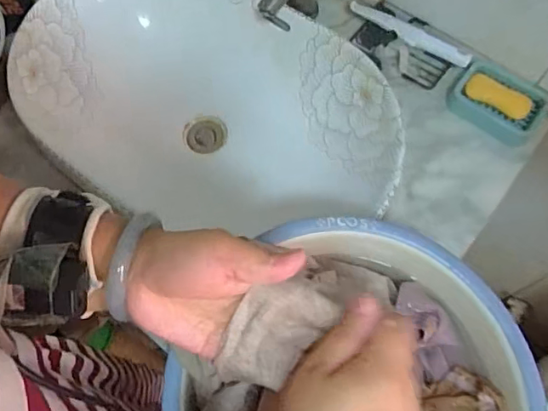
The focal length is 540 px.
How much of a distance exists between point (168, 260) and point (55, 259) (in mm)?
68

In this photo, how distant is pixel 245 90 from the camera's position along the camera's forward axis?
84.1cm

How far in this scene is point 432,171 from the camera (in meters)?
0.76

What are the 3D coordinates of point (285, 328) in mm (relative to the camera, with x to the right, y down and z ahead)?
(7, 81, 360)

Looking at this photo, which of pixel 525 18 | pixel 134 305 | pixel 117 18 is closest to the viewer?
pixel 134 305

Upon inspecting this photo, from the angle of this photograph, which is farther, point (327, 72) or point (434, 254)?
point (327, 72)

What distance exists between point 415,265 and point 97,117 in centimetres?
53.5

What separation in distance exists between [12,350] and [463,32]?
2.425 ft

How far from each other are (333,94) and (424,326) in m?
0.37

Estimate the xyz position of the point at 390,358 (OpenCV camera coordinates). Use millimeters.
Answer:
(68, 91, 332)

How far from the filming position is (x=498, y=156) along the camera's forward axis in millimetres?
764

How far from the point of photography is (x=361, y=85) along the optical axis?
765 millimetres

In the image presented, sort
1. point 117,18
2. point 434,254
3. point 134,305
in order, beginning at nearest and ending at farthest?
point 134,305, point 434,254, point 117,18

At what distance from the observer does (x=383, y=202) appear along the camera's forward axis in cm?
67.8

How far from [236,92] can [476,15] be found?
365 millimetres

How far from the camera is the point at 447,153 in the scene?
765 mm

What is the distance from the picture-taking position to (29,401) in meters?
0.30

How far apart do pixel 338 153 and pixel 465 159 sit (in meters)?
0.17

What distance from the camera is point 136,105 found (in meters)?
0.84

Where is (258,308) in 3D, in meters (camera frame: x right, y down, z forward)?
(-0.011, 0.066, 0.349)

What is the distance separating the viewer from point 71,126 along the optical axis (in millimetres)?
815

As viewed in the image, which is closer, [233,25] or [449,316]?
[449,316]
